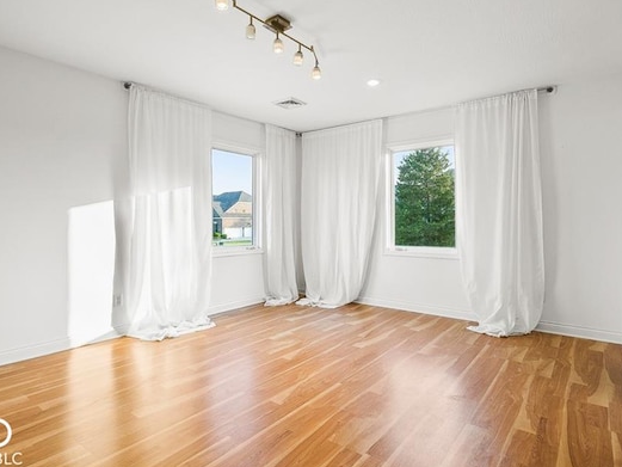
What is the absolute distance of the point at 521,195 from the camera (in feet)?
13.5

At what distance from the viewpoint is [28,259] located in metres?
3.16

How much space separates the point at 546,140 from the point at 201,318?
14.3 ft

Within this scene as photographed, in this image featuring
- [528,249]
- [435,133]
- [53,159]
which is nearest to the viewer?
[53,159]

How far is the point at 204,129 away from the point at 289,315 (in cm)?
261

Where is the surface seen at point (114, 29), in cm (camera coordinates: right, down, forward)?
(-150, -155, 273)

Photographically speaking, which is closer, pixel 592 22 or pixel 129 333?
pixel 592 22

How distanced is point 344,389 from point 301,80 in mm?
2950

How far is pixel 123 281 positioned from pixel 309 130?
358cm

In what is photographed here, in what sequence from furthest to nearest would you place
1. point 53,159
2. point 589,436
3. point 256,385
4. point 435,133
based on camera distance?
1. point 435,133
2. point 53,159
3. point 256,385
4. point 589,436

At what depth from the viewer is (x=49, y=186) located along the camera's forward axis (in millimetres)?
3304

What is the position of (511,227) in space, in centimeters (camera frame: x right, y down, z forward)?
(220, -7, 417)

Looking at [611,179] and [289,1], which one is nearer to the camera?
[289,1]

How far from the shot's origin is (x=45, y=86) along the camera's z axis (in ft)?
10.7

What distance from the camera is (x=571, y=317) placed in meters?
4.06

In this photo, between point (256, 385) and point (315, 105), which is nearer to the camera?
point (256, 385)

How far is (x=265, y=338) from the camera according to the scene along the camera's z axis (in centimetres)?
386

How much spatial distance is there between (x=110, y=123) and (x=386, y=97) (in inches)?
121

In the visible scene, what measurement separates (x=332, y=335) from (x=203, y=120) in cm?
300

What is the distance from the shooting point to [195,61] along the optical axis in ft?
10.8

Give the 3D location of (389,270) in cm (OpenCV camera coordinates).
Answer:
(111, 53, 530)

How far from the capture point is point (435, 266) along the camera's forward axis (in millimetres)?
4930

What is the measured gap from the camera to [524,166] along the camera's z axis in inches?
164
